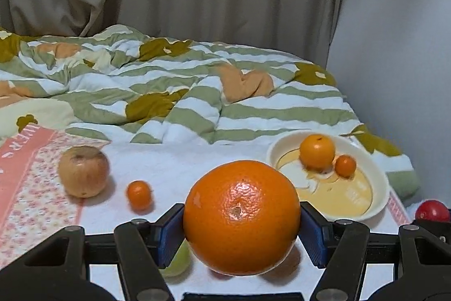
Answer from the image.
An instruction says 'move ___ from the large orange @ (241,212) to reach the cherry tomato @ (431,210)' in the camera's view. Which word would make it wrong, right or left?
left
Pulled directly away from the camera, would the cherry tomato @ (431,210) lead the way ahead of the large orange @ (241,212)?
yes
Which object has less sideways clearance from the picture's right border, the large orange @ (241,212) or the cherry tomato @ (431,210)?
the cherry tomato
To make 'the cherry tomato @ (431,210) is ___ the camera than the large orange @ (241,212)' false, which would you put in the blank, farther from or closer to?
closer to
